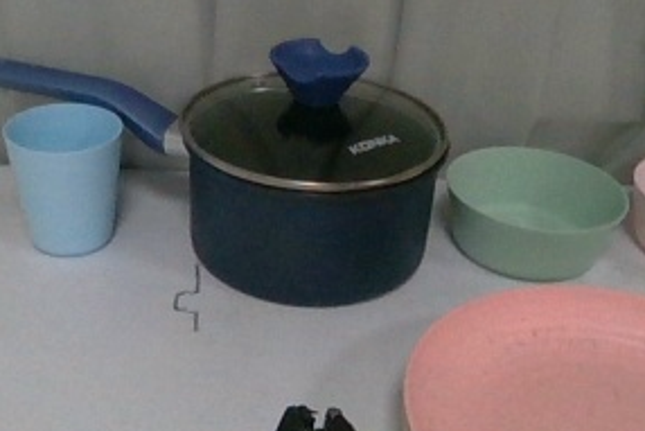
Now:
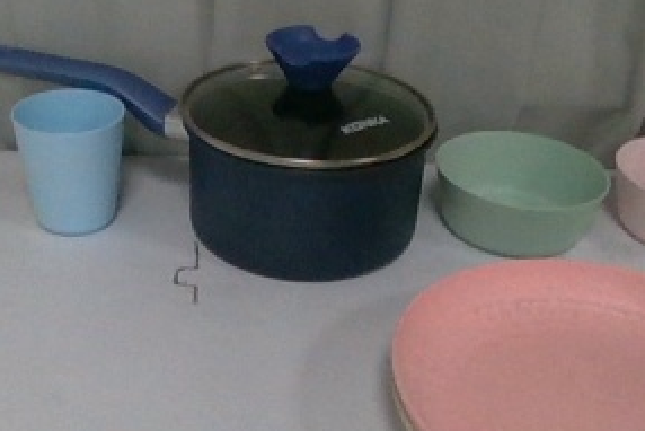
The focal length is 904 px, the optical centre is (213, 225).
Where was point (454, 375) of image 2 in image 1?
[468, 411]
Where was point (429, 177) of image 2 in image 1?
[440, 194]
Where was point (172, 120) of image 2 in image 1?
[172, 137]
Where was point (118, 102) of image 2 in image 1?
[115, 118]
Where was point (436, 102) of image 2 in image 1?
[447, 118]
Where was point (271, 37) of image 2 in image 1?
[275, 51]
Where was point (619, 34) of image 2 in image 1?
[636, 48]
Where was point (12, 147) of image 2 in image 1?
[6, 162]
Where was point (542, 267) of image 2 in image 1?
[559, 294]
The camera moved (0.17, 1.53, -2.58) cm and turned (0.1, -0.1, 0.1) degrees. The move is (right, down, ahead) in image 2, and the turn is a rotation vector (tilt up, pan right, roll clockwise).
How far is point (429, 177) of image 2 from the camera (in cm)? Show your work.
Same point in image 1: (440, 194)
Lens distortion: small
Without the rotation = (440, 194) rotated by (-0.1, 0.1, -0.1) degrees = (442, 195)
Parallax in y = 195 - 177 = 18 px
Pixels from centre = 195 - 225 = -30 px
Depth = (focal length × move down - pixels from centre × move ahead) / parallax = (904 × 1.53 - (-30) × (-2.58)) / 18 = (1383.12 - 77.4) / 18 = 1305.72 / 18 = 72.5 cm
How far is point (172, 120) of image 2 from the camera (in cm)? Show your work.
Same point in image 1: (172, 137)
Lens distortion: small
Without the rotation = (172, 137) rotated by (-0.1, 0.1, -0.1) degrees = (173, 139)
Parallax in y = 139 - 120 = 19 px
Pixels from centre = 139 - 225 = -86 px
Depth = (focal length × move down - pixels from centre × move ahead) / parallax = (904 × 1.53 - (-86) × (-2.58)) / 19 = (1383.12 - 221.88) / 19 = 1161.24 / 19 = 61.1 cm
